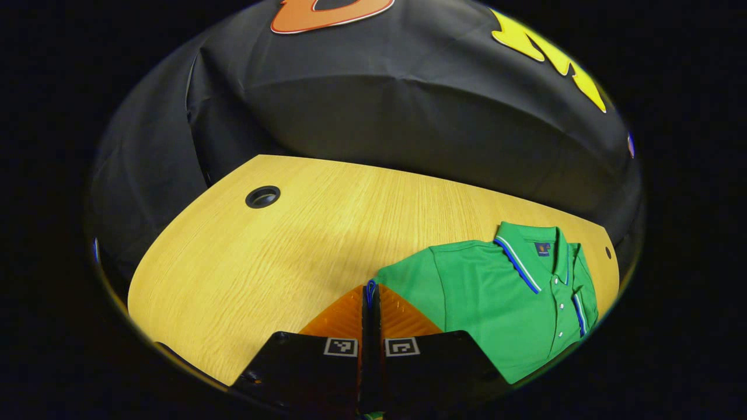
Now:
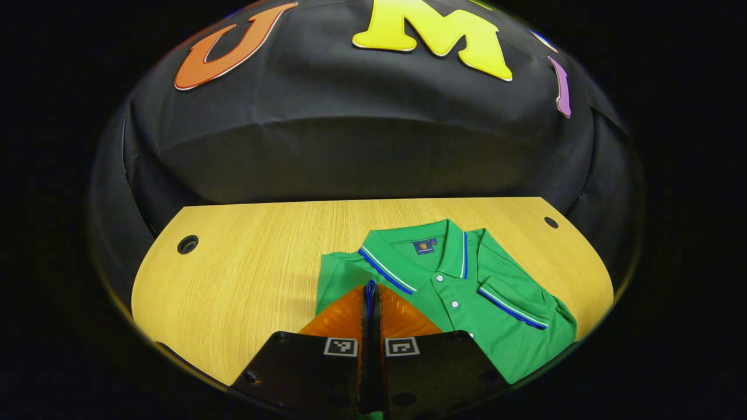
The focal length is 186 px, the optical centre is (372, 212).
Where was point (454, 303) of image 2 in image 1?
[561, 305]
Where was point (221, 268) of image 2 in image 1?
[315, 233]
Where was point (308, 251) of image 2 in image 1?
[441, 231]
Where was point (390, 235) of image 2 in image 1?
[519, 231]
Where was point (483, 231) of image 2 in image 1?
[578, 245]
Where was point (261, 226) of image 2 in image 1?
[374, 191]
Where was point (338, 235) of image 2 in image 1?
[468, 220]
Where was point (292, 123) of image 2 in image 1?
[436, 88]
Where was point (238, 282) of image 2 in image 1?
[346, 257]
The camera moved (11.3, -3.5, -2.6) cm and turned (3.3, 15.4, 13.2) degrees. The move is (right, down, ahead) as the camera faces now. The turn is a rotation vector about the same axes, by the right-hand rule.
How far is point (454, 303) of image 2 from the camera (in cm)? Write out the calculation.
In image 1: (561, 305)
Lens distortion: too large to triangulate
Depth by eye ≈ 17.3 cm
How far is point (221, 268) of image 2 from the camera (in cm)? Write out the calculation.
In image 1: (315, 233)
Lens distortion: too large to triangulate
Depth by eye ≈ 18.2 cm
